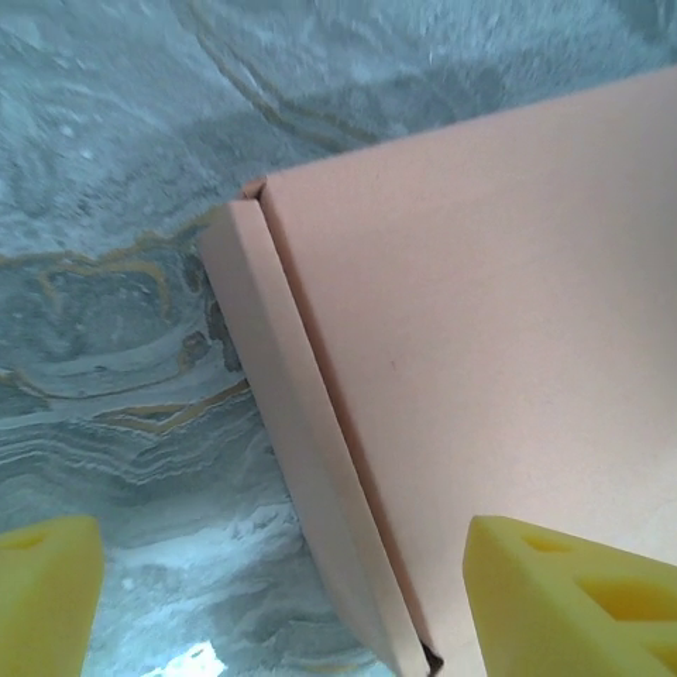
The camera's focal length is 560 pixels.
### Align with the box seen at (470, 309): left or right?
right

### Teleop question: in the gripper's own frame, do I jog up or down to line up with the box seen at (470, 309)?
up

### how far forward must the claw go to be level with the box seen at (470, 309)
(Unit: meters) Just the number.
0.040

